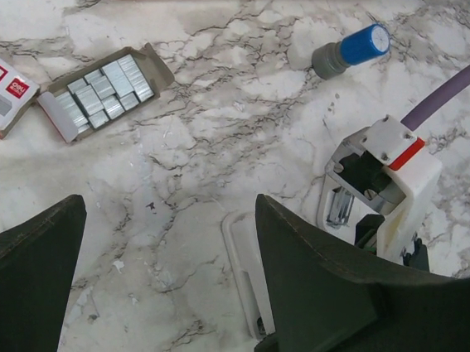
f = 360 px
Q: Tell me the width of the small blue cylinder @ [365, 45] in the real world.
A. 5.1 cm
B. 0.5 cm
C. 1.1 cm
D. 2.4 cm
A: D
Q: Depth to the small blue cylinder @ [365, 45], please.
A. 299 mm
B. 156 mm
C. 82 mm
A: A
